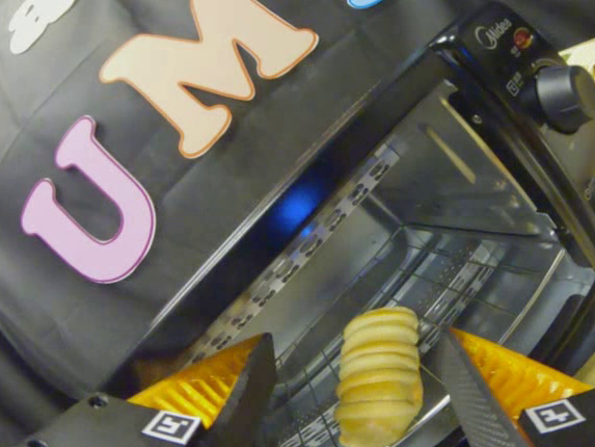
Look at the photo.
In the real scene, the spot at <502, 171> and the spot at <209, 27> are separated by 615 mm, point to point.
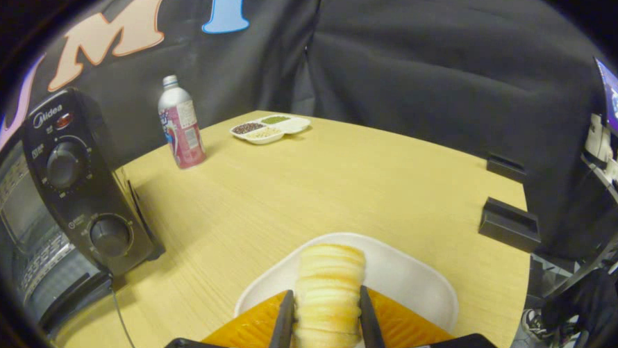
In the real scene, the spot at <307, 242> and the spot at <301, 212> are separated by 61 mm, point to point.
